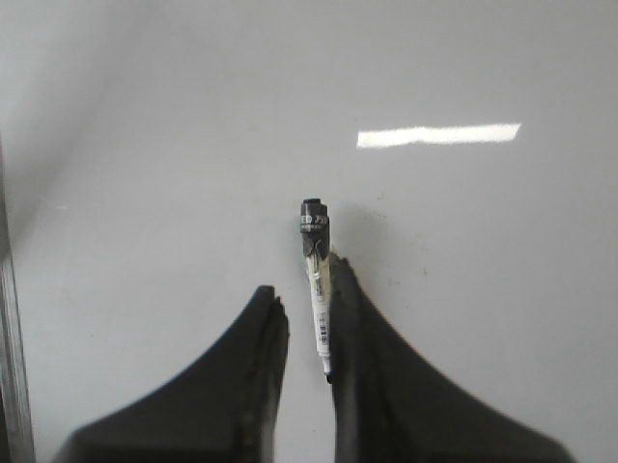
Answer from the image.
the spot at (x=81, y=230) z distance from camera ... 0.366 m
the spot at (x=315, y=51) distance from viewpoint ... 0.349 m
the spot at (x=595, y=226) distance from viewpoint ... 0.354 m
distance the spot at (x=171, y=118) to the spot at (x=142, y=81) ... 0.034 m
distance the spot at (x=315, y=51) to the spot at (x=294, y=445) ... 0.306 m
camera depth of the spot at (x=294, y=445) ... 0.380 m
the spot at (x=14, y=286) distance to camera ... 0.371 m
the spot at (x=142, y=81) distance from viewpoint ... 0.354 m
